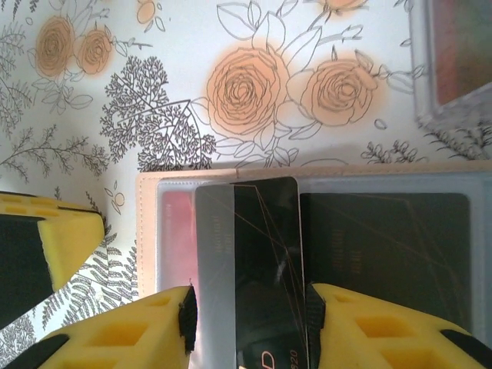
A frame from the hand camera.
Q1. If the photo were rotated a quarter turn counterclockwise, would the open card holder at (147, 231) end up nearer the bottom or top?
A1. bottom

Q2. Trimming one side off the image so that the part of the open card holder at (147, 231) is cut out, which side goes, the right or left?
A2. left

